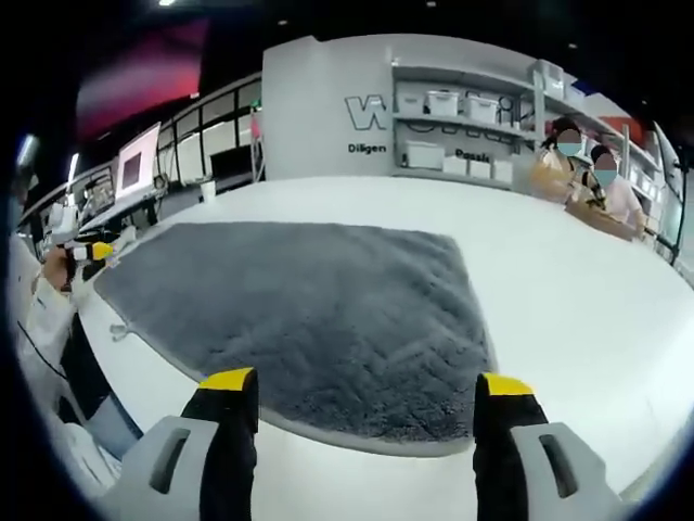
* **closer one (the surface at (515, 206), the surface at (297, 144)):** The surface at (515, 206)
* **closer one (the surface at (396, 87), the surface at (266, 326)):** The surface at (266, 326)
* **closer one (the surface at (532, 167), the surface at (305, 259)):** The surface at (305, 259)
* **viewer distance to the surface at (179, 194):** 182 cm
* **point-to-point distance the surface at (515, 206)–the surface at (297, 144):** 280 cm
